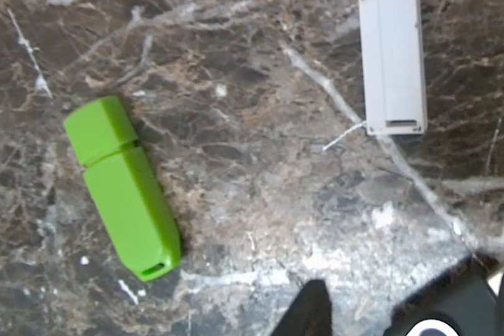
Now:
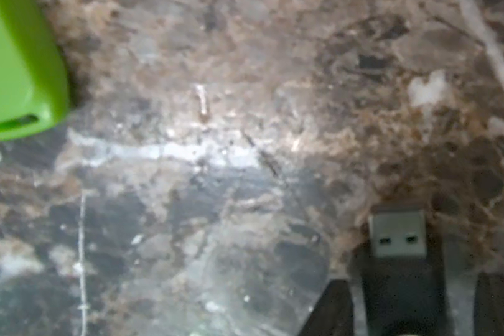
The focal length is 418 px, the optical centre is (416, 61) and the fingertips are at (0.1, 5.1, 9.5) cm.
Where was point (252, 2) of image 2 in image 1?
[273, 176]
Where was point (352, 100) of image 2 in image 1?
[338, 229]
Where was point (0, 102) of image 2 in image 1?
[146, 257]
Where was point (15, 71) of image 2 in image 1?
[153, 236]
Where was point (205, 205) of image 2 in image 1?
[259, 313]
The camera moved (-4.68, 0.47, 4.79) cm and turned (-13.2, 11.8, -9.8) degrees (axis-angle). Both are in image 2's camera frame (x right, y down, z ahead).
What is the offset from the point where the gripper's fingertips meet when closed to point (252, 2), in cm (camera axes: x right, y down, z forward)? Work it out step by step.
In image 1: (273, 176)
Lens distortion: small
With the camera's turn undone = (273, 176) rotated by (13.2, -11.8, 9.8) degrees = (163, 48)
Shift in x = 163 - 252 = -89 px
Pixels from centre = 163 - 416 = -253 px
Depth = (focal length · move right - pixels from centre · move ahead) / shift = (418 · (-4.68) - (-253) · 4.79) / (-89) = (-1956.24 - (-1211.87)) / (-89) = -744.37 / (-89) = 8.4 cm
Right of the camera = (x - centre x) · depth / focal length = (252 - 416) · 8.4 / 418 = -3.3 cm
Down from the camera = (y - centre y) · depth / focal length = (2 - 61) · 8.4 / 418 = -1.2 cm
Offset = (right, down, depth) - fingertips = (-3.3, -1.2, 8.4) - (0.1, 5.1, 9.5) = (-3.4, -6.3, -1.1) cm
Between the fingers? no
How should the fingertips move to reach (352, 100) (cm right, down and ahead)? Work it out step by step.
In image 1: (338, 229)
Lens distortion: small
With the camera's turn undone = (338, 229) rotated by (13.2, -11.8, 9.8) degrees = (232, 110)
Shift in x = 232 - 352 = -120 px
Pixels from centre = 232 - 416 = -184 px
Depth = (focal length · move right - pixels from centre · move ahead) / shift = (418 · (-4.68) - (-184) · 4.79) / (-120) = (-1956.24 - (-881.36)) / (-120) = -1074.88 / (-120) = 9.0 cm
Right of the camera = (x - centre x) · depth / focal length = (352 - 416) · 9.0 / 418 = -1.4 cm
Down from the camera = (y - centre y) · depth / focal length = (100 - 61) · 9.0 / 418 = 0.8 cm
Offset = (right, down, depth) - fingertips = (-1.4, 0.8, 9.0) - (0.1, 5.1, 9.5) = (-1.5, -4.3, -0.5) cm
Between the fingers? no
